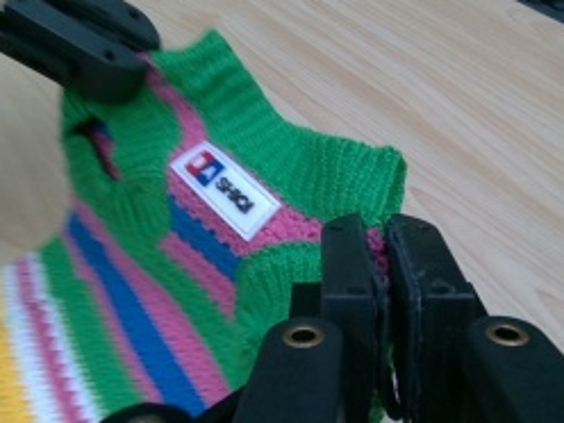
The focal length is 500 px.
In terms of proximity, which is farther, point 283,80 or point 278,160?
point 283,80

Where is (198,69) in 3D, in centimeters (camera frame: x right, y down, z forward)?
(-2.6, -4.5, 16.2)

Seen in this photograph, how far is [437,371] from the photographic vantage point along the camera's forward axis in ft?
0.240

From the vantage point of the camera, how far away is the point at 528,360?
0.059m

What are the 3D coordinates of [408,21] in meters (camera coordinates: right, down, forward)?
(0.085, -0.128, 0.326)

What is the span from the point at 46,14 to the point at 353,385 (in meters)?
0.139

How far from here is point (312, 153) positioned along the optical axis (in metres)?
0.139

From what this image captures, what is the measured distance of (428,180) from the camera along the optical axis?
0.241 metres

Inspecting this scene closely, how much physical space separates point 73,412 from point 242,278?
0.096 metres

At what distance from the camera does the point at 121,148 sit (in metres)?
0.173

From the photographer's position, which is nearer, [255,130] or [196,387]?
[255,130]

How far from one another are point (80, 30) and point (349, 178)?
0.308 feet

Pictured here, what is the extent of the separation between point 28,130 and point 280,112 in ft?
0.451

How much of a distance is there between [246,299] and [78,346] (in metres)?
0.099

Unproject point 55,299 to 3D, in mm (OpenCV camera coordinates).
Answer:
(-92, 36, 213)

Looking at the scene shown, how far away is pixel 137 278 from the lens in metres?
0.209

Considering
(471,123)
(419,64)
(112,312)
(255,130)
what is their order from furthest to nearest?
(419,64) → (471,123) → (112,312) → (255,130)

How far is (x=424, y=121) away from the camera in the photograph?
26.7 centimetres

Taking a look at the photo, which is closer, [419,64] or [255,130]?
[255,130]

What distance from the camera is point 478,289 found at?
7.97 inches

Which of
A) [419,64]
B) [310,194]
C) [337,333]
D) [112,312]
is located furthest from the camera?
[419,64]

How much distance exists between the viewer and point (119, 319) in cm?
20.2
